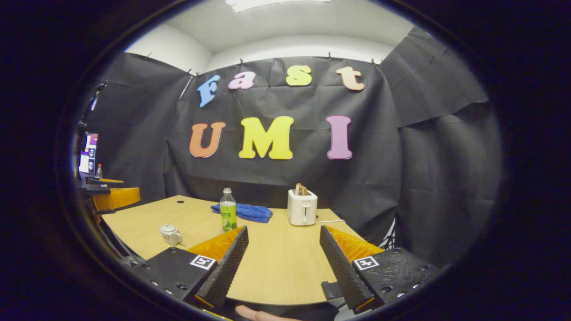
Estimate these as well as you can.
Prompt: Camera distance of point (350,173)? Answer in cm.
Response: 77.9 cm

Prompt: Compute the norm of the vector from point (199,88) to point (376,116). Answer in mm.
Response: 1572 mm

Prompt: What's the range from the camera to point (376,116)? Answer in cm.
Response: 75.7 cm

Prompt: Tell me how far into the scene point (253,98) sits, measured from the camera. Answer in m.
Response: 0.941 m

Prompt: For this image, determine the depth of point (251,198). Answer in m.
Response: 0.860 m

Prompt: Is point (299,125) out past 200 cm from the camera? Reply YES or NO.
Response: NO

